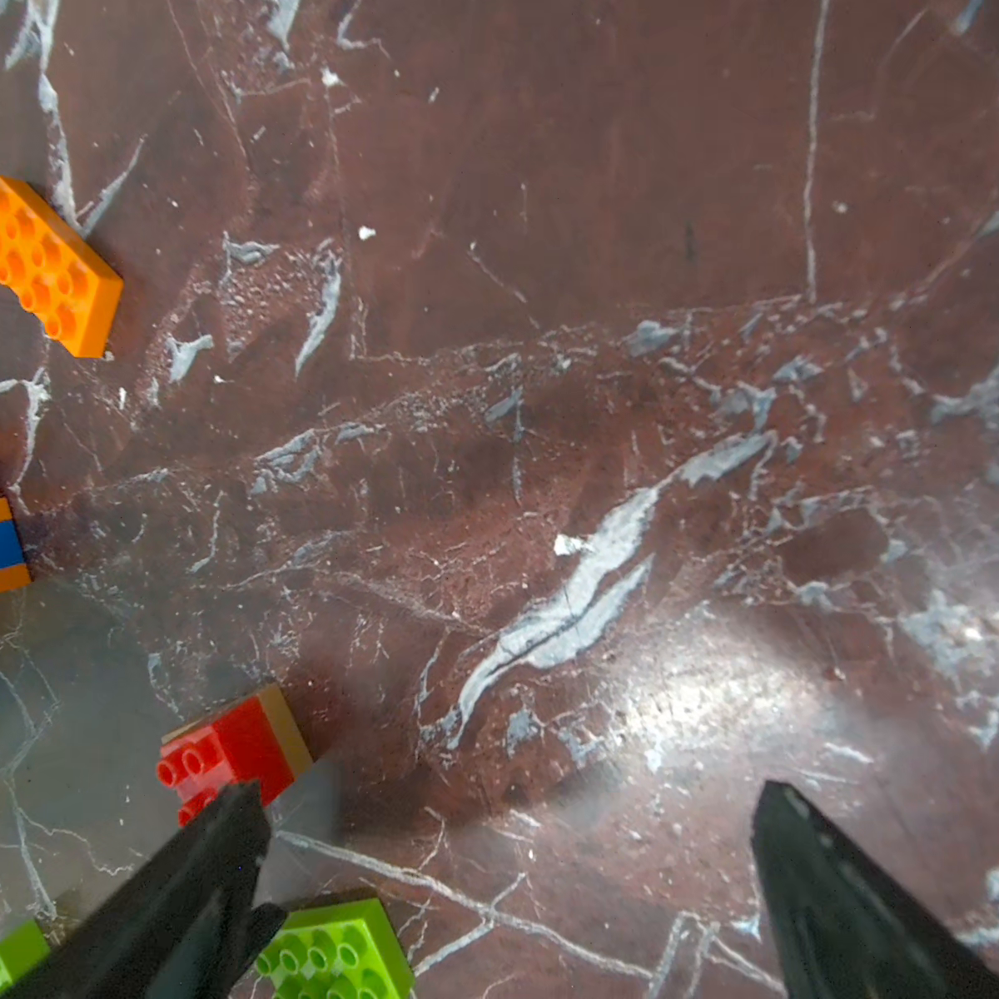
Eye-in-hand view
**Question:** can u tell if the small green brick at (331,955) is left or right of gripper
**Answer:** left

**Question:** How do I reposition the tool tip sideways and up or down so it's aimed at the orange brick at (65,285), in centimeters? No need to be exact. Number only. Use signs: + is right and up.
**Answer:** -16, 6

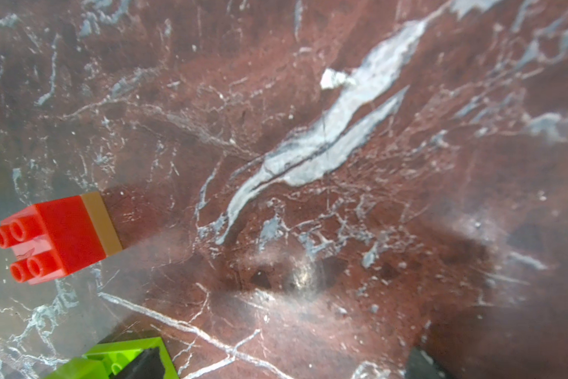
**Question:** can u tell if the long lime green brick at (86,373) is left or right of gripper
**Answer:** left

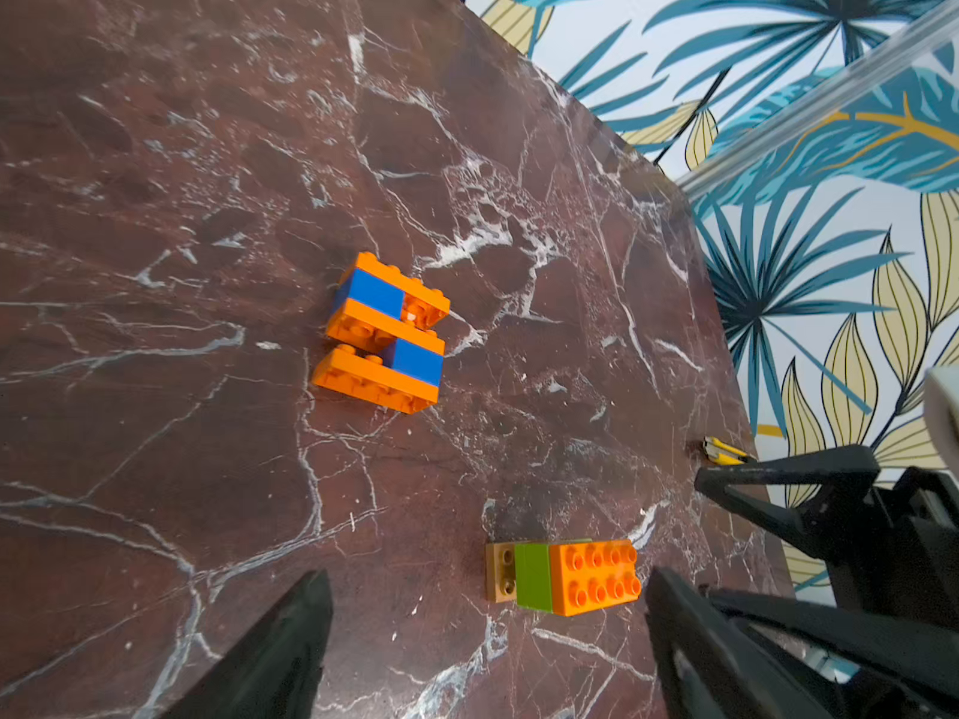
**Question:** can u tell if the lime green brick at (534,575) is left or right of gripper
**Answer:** right

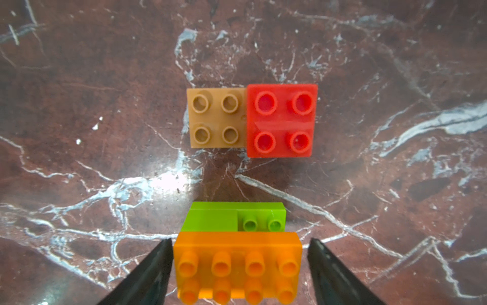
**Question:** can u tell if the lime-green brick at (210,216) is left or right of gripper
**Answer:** left

